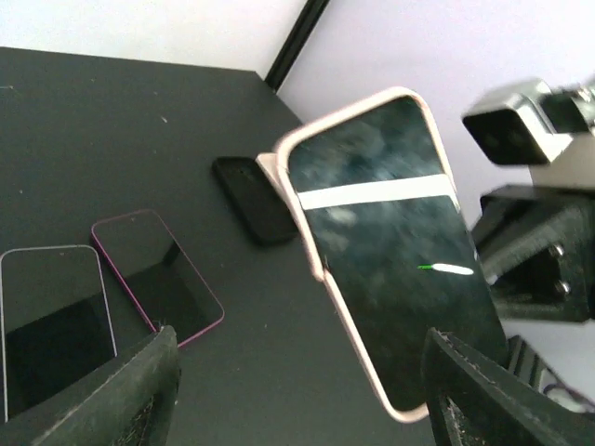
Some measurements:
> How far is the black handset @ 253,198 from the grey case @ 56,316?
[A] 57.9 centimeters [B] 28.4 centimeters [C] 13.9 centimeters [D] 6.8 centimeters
[B] 28.4 centimeters
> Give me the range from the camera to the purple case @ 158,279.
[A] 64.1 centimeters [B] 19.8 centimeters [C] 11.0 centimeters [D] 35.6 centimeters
[D] 35.6 centimeters
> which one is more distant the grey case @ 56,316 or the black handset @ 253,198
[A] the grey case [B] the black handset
[B] the black handset
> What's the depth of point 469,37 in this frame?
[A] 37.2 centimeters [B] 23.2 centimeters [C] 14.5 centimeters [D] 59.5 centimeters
[D] 59.5 centimeters
